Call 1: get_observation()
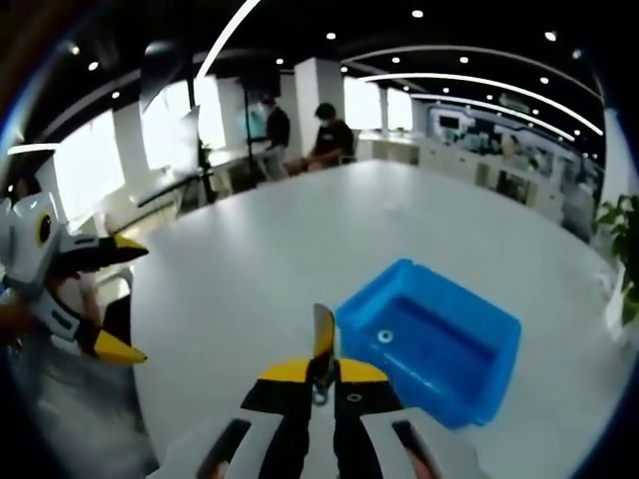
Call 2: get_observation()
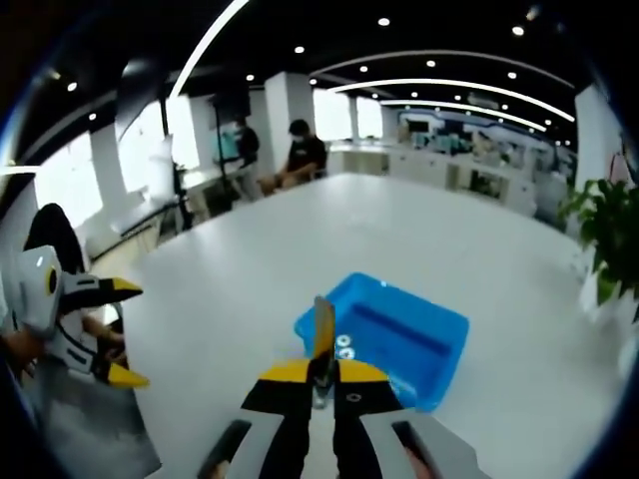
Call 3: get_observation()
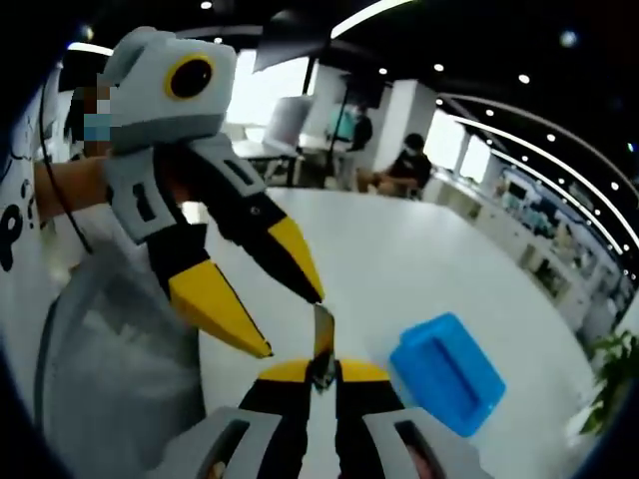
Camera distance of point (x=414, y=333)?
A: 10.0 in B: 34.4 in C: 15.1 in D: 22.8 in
A

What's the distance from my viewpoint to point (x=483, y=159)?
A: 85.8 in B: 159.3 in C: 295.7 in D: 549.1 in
B

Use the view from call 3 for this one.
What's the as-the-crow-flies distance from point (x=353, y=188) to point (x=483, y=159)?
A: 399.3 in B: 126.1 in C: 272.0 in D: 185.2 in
D

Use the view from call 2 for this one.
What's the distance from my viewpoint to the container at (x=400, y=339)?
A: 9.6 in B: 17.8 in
A

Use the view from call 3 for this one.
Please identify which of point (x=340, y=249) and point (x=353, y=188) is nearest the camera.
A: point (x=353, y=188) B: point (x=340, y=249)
B

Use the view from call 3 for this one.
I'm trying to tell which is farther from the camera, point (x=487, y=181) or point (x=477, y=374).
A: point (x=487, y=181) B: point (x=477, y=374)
A

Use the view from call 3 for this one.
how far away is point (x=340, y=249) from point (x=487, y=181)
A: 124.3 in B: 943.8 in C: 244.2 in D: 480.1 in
C

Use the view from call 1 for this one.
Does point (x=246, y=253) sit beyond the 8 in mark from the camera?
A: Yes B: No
A

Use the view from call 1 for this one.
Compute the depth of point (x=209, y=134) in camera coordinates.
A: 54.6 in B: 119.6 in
B

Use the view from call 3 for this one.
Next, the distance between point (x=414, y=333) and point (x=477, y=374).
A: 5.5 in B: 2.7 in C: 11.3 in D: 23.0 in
A

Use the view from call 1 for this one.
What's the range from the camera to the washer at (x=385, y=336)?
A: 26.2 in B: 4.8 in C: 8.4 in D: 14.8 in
C

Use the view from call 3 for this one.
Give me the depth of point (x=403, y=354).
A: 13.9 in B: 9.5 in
B

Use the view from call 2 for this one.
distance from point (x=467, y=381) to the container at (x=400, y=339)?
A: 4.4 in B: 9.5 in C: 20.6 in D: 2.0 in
A

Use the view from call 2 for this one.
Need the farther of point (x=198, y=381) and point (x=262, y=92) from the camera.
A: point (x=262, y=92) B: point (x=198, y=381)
A

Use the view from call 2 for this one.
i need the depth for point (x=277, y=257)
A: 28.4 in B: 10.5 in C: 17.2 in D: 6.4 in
C

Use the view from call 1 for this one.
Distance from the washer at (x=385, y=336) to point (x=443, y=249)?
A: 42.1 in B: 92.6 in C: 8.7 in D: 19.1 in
C

